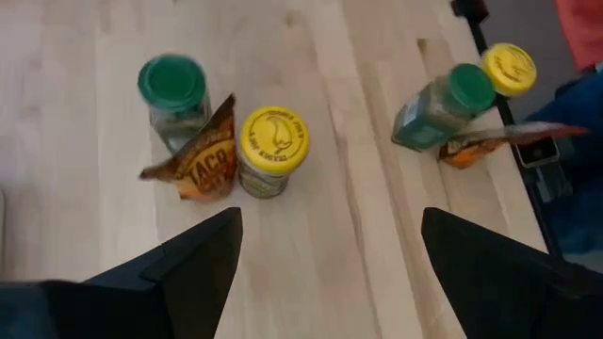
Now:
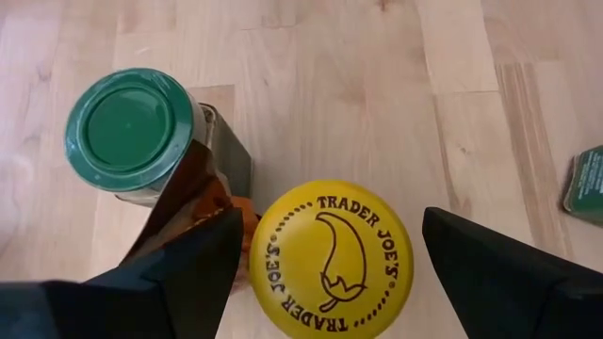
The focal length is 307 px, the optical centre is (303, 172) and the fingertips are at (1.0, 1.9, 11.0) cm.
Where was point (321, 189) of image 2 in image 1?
[268, 108]
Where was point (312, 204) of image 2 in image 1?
[265, 114]
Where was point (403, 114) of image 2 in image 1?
[306, 91]
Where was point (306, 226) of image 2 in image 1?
[264, 122]
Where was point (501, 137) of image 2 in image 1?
[361, 104]
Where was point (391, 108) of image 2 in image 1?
[298, 87]
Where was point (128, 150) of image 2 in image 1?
[173, 91]
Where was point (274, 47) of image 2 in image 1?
[220, 47]
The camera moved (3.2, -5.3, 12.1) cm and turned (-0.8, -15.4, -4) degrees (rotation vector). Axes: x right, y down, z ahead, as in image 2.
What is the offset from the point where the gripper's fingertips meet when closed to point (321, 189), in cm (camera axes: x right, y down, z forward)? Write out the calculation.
In image 1: (268, 108)
Lens distortion: small
Corrected for the turn = (268, 108) rotated by (0.8, 15.4, 4) degrees = (356, 104)
Disparity in y = 104 - 189 = -85 px
Pixels from centre = 104 - 172 = -68 px
Depth = (focal length * move down - pixels from centre * move ahead) / disparity = (307 * (-5.3) - (-68) * 12.1) / (-85) = (-1627.1 - (-822.8)) / (-85) = -804.3 / (-85) = 9.5 cm
Right of the camera = (x - centre x) * depth / focal length = (321 - 303) * 9.5 / 307 = 0.6 cm
Down from the camera = (y - centre y) * depth / focal length = (189 - 172) * 9.5 / 307 = 0.5 cm
From the fingertips = (right, down, depth) - fingertips = (0.6, 0.5, 9.5) - (1.0, 1.9, 11.0) = (-0.4, -1.4, -1.5) cm
Between the fingers? no
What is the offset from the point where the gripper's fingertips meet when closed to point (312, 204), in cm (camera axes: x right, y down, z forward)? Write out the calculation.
In image 1: (265, 114)
Lens distortion: small
Corrected for the turn = (265, 114) rotated by (0.8, 15.4, 4) degrees = (352, 110)
Disparity in y = 110 - 204 = -94 px
Pixels from centre = 110 - 172 = -62 px
Depth = (focal length * move down - pixels from centre * move ahead) / disparity = (307 * (-5.3) - (-62) * 12.1) / (-94) = (-1627.1 - (-750.2)) / (-94) = -876.9 / (-94) = 9.3 cm
Right of the camera = (x - centre x) * depth / focal length = (312 - 303) * 9.3 / 307 = 0.3 cm
Down from the camera = (y - centre y) * depth / focal length = (204 - 172) * 9.3 / 307 = 1.0 cm
From the fingertips = (right, down, depth) - fingertips = (0.3, 1.0, 9.3) - (1.0, 1.9, 11.0) = (-0.7, -0.9, -1.7) cm
Between the fingers? maybe
